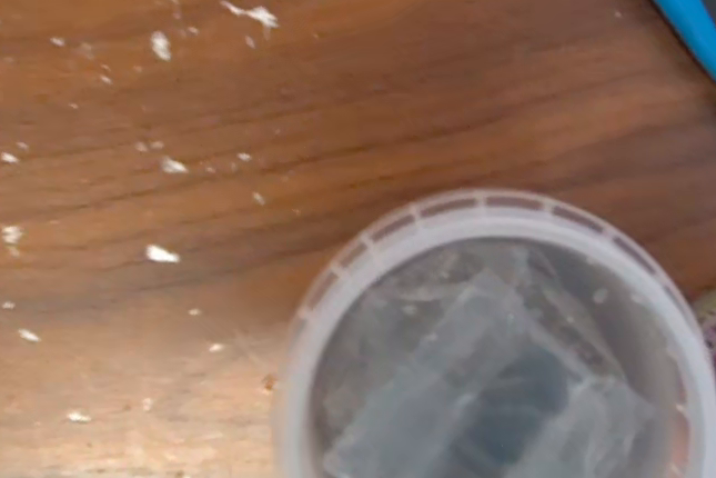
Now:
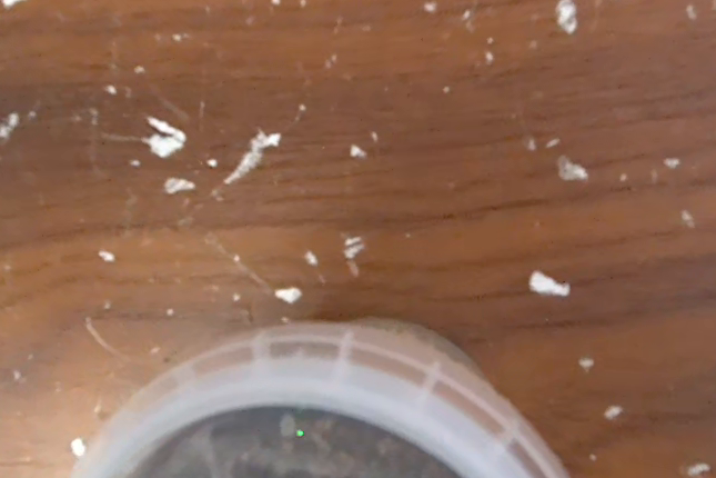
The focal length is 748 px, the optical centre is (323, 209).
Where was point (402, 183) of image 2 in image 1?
[46, 182]
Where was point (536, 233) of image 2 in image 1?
[151, 215]
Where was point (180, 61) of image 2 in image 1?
out of view
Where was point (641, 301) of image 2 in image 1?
[225, 264]
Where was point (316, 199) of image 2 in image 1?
out of view
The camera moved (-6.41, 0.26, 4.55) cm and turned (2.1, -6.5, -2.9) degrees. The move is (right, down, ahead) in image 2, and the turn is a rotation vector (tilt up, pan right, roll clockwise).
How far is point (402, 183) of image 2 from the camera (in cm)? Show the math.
In image 1: (46, 182)
Lens distortion: small
With the camera's turn undone = (46, 182) rotated by (-2.1, 6.5, 2.9) degrees = (140, 199)
Parallax in x = 140 − 402 = -262 px
Pixels from centre = 140 − 323 = -183 px
Depth = (focal length × move right − pixels from centre × move ahead) / parallax = (748 × (-6.41) − (-183) × 4.55) / (-262) = (-4794.68 − (-832.65)) / (-262) = -3962.03 / (-262) = 15.1 cm
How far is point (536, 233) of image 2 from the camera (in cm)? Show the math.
In image 1: (151, 215)
Lens distortion: small
With the camera's turn undone = (151, 215) rotated by (-2.1, 6.5, 2.9) degrees = (238, 236)
Parallax in x = 238 − 536 = -298 px
Pixels from centre = 238 − 323 = -85 px
Depth = (focal length × move right − pixels from centre × move ahead) / parallax = (748 × (-6.41) − (-85) × 4.55) / (-298) = (-4794.68 − (-386.75)) / (-298) = -4407.93 / (-298) = 14.8 cm
